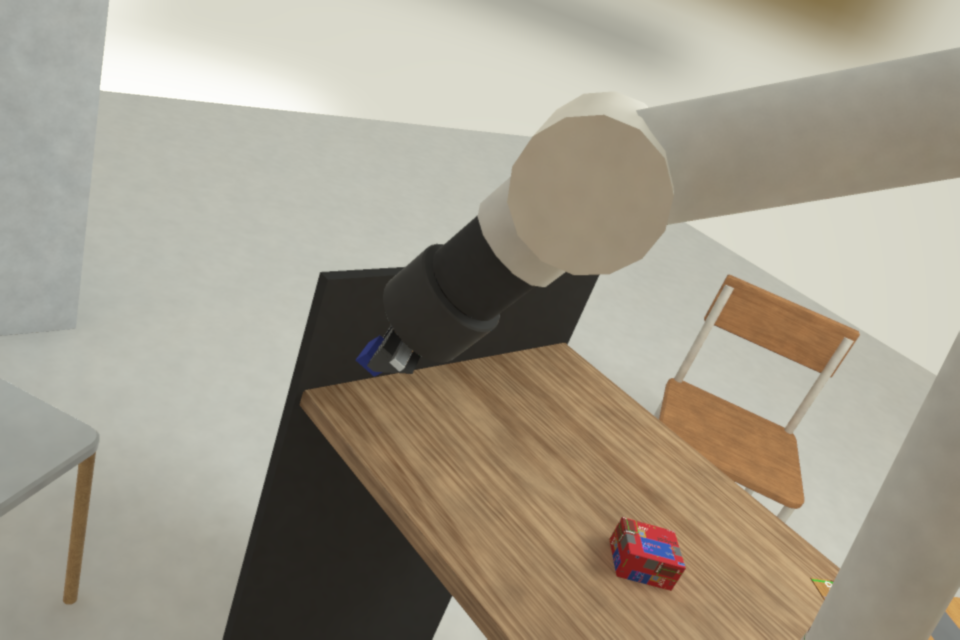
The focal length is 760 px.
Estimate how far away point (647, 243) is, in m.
0.431
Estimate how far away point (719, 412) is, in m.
2.386
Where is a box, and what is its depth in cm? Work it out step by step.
Pixel: (646, 554)
Opposite edges: (610, 544), (684, 564)
Apparent size = sqrt((684 - 610)^2 + (564 - 544)^2) = 77 px
Actual size: about 9.4 cm
Depth = focal length * actual size / apparent size = 760 * 9.4 / 77 = 92.8 cm
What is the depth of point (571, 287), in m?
1.353
